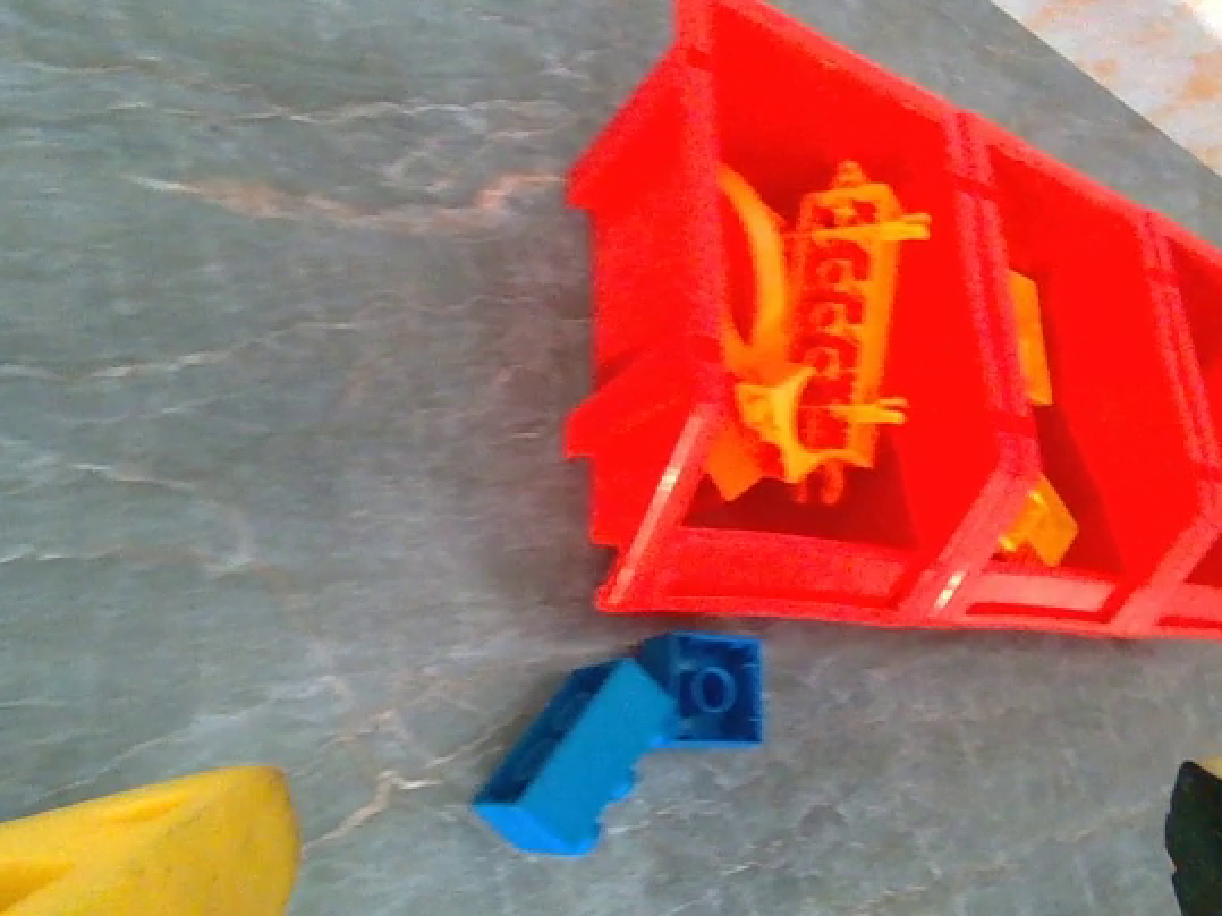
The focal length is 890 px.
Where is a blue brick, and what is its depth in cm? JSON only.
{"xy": [572, 765], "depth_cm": 21.9}
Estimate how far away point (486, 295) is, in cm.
27.8
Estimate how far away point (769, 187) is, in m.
0.327
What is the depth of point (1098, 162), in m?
0.556
